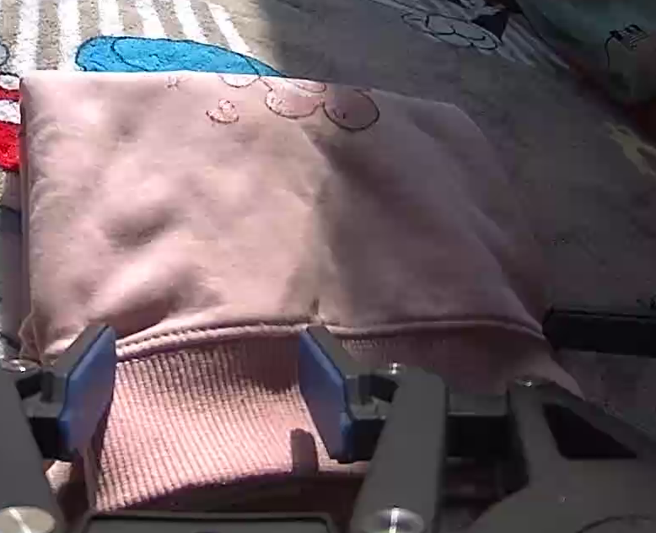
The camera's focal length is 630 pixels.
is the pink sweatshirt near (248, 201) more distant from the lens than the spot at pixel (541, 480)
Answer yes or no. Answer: yes
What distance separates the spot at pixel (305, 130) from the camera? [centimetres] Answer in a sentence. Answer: From where the picture was taken, the spot at pixel (305, 130) is about 23.3 cm away.
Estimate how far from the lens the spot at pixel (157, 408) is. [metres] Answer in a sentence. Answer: The distance from the camera to the spot at pixel (157, 408) is 0.144 m.
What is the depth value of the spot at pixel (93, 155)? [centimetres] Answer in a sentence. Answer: Along the camera's viewing axis, the spot at pixel (93, 155) is 19.0 cm out.
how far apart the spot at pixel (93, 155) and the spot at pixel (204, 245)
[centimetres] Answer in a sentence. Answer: Measured point to point, the spot at pixel (93, 155) and the spot at pixel (204, 245) are 4.9 cm apart.
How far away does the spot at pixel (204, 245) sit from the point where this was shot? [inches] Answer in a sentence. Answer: From where the picture was taken, the spot at pixel (204, 245) is about 7.2 in away.
